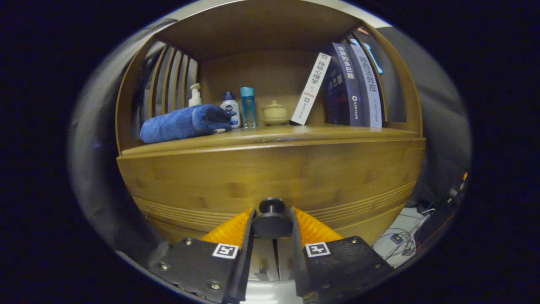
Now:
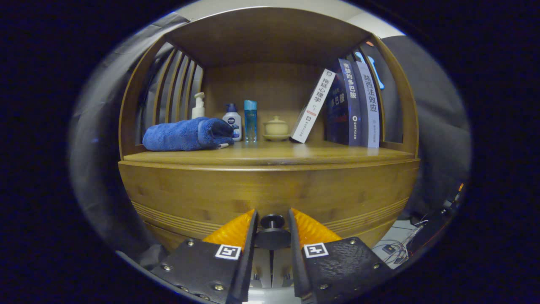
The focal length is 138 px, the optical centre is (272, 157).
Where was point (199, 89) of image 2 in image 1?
[194, 82]
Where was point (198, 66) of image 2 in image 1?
[192, 60]
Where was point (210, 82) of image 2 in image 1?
[205, 74]
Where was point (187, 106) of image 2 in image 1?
[183, 99]
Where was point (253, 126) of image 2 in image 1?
[251, 112]
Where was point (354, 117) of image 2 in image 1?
[354, 97]
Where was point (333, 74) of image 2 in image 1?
[329, 57]
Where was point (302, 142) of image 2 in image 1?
[302, 123]
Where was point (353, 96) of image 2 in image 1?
[351, 77]
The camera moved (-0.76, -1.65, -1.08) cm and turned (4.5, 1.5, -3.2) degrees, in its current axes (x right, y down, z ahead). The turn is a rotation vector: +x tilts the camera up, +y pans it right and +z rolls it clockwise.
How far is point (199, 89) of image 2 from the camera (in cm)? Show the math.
Match in image 1: (194, 82)
Lens distortion: too large to triangulate
Depth by eye ~ 42.4 cm
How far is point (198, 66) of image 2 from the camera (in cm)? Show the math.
Match in image 1: (192, 60)
Lens distortion: too large to triangulate
Depth by eye ~ 37.2 cm
